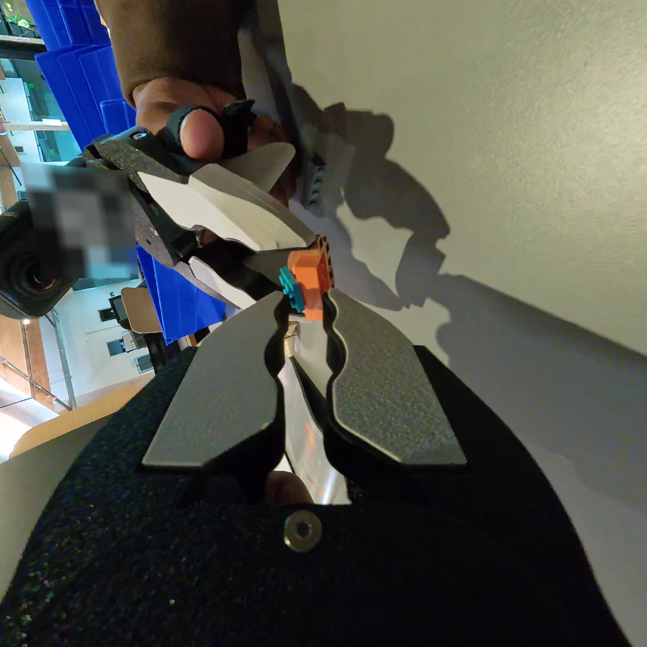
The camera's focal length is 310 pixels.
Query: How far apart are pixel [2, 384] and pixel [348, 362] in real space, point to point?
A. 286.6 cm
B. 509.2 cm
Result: B
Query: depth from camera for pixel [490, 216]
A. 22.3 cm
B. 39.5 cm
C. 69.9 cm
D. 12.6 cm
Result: D
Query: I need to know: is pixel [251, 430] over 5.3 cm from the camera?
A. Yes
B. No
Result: A
